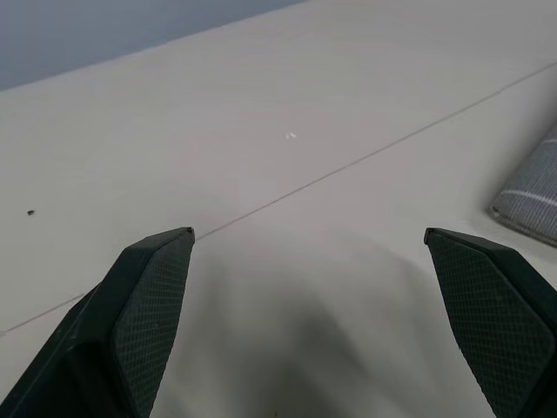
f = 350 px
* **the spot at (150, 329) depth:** 70 mm
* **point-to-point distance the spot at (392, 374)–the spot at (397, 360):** 5 mm
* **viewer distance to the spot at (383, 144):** 216 mm
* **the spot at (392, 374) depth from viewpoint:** 113 mm
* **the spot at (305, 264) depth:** 153 mm
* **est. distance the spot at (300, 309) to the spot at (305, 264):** 22 mm
